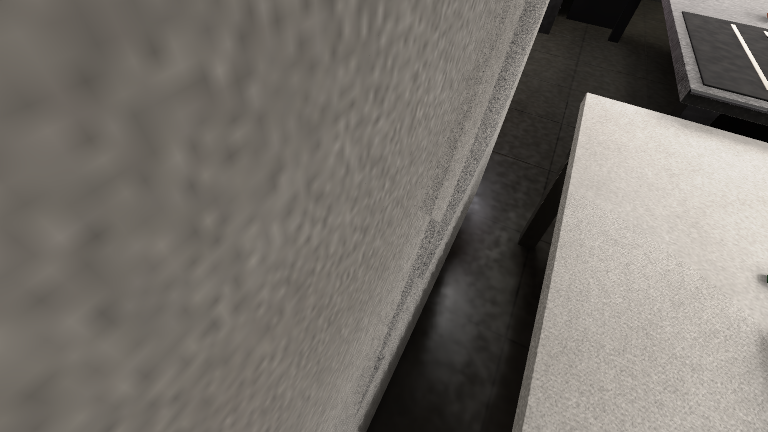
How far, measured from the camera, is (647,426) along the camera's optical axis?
21.85 inches

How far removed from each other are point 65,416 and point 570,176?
1.069m

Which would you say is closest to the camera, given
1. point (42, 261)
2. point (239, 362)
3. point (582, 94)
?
point (42, 261)

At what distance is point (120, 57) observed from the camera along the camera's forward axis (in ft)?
0.202

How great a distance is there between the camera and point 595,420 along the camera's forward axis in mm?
555

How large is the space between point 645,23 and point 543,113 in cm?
288.9

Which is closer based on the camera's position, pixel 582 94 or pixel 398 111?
pixel 398 111

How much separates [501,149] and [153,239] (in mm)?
2380

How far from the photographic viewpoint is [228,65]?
3.28 inches

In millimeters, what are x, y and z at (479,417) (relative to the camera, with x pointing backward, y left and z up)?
(-1222, -335, -707)

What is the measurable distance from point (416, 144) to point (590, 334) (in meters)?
0.588

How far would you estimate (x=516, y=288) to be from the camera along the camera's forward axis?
158.2 cm

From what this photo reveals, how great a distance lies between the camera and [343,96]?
14.0 cm

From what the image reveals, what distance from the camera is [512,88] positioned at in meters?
1.258

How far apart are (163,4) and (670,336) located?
2.879ft

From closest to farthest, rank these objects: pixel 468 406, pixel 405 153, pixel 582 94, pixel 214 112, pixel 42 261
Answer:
pixel 42 261
pixel 214 112
pixel 405 153
pixel 468 406
pixel 582 94

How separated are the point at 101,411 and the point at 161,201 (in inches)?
2.26

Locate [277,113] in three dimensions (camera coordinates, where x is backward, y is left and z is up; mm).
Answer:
(-107, 33, 31)

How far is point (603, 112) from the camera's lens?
3.937ft

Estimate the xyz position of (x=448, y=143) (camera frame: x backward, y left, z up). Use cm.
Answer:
(-42.5, -7.9, 8.8)

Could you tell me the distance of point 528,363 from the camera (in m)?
0.642

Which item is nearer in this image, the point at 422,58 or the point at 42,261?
the point at 42,261

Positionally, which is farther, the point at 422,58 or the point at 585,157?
the point at 585,157
